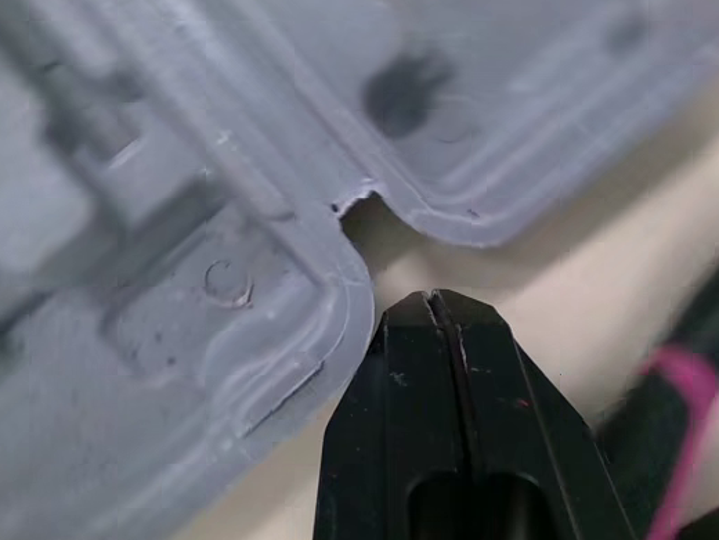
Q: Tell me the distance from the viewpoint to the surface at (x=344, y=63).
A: 9.6 cm
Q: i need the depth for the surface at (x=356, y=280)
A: 9.0 cm
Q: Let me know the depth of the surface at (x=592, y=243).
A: 10.1 cm
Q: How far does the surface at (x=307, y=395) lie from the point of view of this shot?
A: 9.1 cm
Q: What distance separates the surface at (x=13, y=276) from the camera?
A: 9.5 cm
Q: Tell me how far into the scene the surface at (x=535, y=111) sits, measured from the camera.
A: 9.6 cm
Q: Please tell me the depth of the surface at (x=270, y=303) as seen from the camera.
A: 9.6 cm
